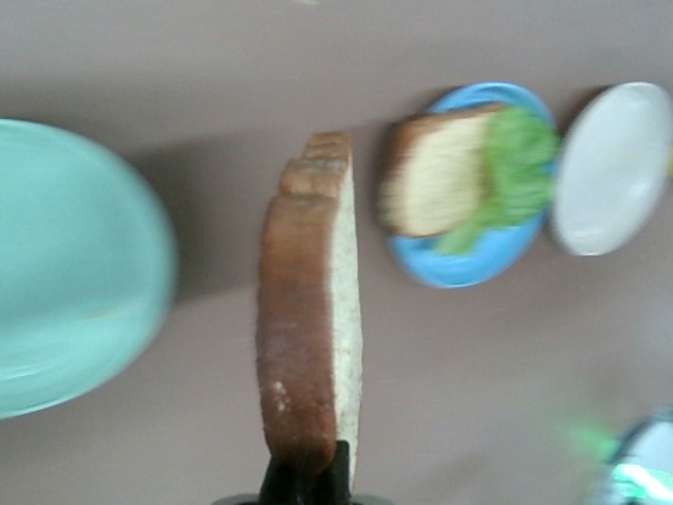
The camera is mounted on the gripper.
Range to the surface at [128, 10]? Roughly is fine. about 359 mm
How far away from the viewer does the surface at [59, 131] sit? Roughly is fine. about 356 mm
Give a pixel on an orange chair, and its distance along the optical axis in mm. no orange chair visible
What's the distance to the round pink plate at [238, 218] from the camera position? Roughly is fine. not in the image
